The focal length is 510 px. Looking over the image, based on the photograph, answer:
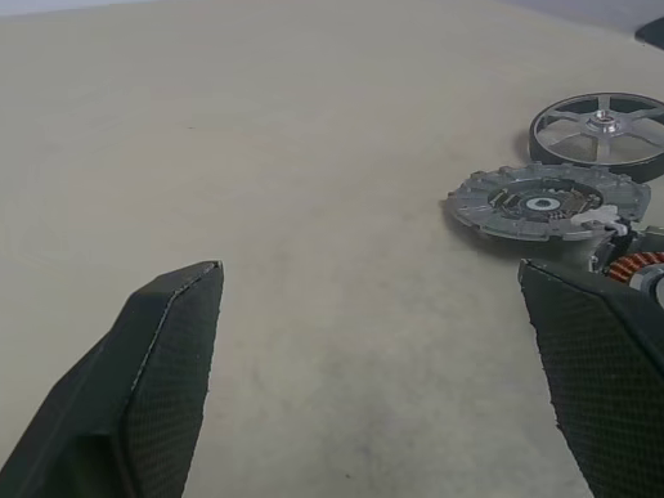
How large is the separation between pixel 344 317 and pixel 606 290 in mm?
130

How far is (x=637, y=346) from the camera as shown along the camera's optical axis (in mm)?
68

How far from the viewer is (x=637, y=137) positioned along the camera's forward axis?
28.9 cm

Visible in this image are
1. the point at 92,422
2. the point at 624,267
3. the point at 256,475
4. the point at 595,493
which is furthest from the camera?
the point at 624,267

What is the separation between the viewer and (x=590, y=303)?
79 millimetres

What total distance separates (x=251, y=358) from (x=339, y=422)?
0.130 ft

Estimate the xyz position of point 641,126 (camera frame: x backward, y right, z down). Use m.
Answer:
(-0.293, 0.178, -0.071)

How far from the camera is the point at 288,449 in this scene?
0.515 ft

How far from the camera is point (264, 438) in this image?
159mm

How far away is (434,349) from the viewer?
0.629 ft

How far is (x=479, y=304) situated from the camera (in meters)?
0.214

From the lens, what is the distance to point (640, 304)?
0.245ft

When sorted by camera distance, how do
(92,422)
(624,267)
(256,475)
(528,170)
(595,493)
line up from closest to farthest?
1. (92,422)
2. (595,493)
3. (256,475)
4. (624,267)
5. (528,170)

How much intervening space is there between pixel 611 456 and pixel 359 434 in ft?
0.323

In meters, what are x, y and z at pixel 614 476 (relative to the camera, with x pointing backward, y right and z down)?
(-0.074, 0.040, 0.033)

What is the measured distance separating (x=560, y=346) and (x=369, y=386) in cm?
9.6

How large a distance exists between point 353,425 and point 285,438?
2.2 cm

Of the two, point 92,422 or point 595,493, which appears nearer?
point 92,422

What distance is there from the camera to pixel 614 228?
21.2 cm

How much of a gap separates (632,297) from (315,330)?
0.132 m

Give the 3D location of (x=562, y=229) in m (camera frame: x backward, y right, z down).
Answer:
(-0.214, 0.096, -0.008)

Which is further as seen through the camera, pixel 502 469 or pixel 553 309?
pixel 502 469

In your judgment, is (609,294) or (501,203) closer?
(609,294)
